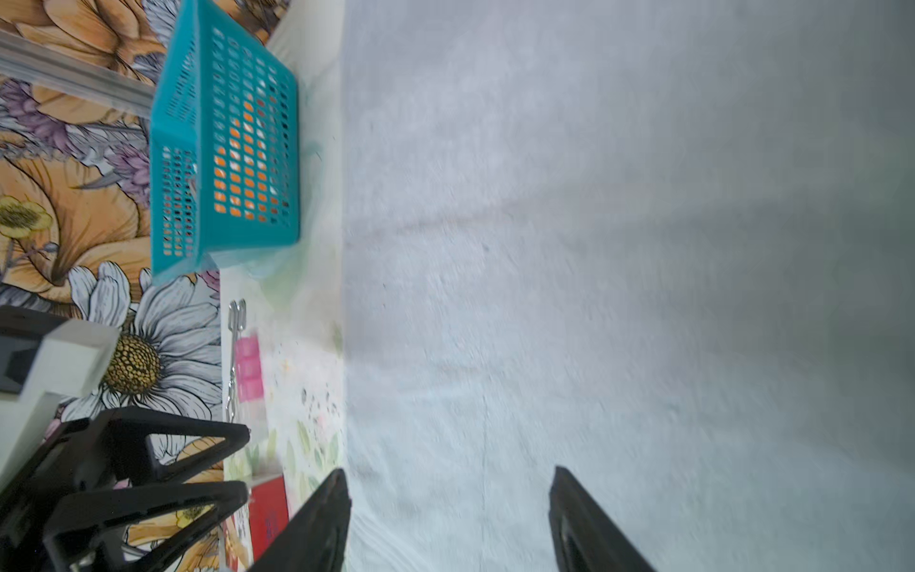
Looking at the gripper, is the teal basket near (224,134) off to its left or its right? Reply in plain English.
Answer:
The side of the gripper that the teal basket near (224,134) is on is the left.
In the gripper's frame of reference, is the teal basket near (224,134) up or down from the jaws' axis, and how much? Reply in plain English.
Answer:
The gripper's vertical error to the teal basket near (224,134), expressed in its own frame, is 8.5 centimeters up.
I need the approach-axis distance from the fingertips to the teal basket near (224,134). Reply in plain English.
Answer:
Moving straight along its axis, the tool tip reaches the level of the teal basket near (224,134) after 28.7 centimeters.
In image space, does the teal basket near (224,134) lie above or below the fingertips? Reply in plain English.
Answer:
In the picture, the teal basket near (224,134) is above the fingertips.
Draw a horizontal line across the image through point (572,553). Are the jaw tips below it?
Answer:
No.
